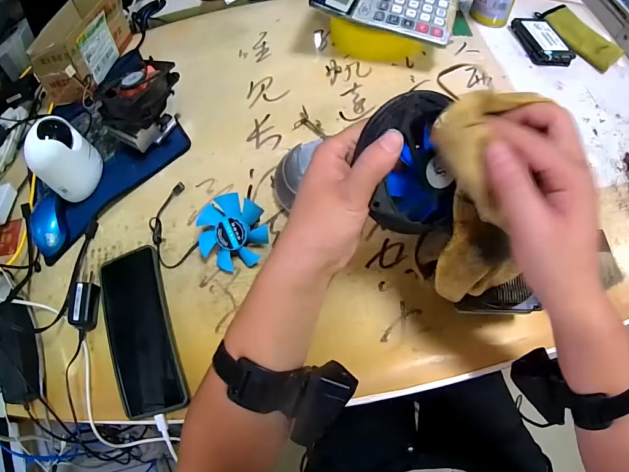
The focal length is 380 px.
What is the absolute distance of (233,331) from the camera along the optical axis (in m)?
0.26

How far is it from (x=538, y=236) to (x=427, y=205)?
3.66 inches

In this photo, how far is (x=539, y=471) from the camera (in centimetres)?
39.7

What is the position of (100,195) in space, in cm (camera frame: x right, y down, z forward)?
(-27.4, -4.9, 41.9)

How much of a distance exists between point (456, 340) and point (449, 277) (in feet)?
0.29

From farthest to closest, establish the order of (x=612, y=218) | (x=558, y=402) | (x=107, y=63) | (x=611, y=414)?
1. (x=107, y=63)
2. (x=612, y=218)
3. (x=558, y=402)
4. (x=611, y=414)

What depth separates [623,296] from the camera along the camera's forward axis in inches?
11.96

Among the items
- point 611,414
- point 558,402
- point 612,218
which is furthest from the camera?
point 612,218

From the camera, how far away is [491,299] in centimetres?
28.7

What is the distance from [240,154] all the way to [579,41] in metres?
0.56

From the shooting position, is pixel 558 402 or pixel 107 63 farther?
pixel 107 63

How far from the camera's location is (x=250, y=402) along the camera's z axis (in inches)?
9.90

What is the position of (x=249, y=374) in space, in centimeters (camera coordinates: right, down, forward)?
(-4.9, 9.5, 25.1)

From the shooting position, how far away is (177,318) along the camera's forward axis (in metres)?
0.36

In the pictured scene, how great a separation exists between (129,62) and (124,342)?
21.34 inches

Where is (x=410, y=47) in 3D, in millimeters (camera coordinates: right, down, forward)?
(120, -259, 459)

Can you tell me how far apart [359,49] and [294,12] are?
15.0 cm

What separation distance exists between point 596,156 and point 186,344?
52.8 centimetres

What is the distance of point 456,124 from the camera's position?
0.19 m

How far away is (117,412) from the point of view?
1.035 ft

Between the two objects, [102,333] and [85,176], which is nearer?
[102,333]

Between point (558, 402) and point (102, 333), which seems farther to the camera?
point (102, 333)

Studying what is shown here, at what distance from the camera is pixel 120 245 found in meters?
0.39
